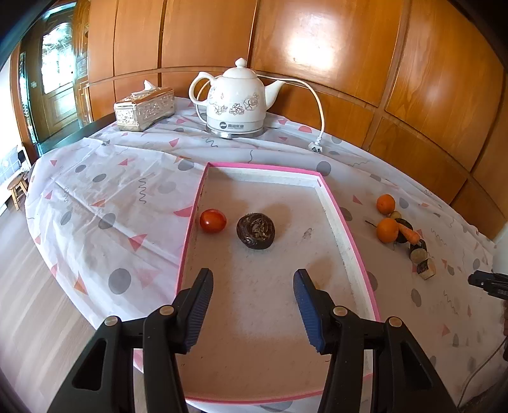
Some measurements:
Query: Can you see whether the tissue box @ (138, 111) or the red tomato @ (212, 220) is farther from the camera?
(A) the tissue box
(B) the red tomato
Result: (A)
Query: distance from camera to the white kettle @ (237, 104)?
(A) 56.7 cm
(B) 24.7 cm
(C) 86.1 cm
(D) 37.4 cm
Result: (D)
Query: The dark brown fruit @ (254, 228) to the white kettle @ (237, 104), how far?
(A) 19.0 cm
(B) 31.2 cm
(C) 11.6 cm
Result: (B)
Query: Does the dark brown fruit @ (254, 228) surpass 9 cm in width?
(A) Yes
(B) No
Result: (B)
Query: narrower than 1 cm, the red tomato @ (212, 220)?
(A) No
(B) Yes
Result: (A)
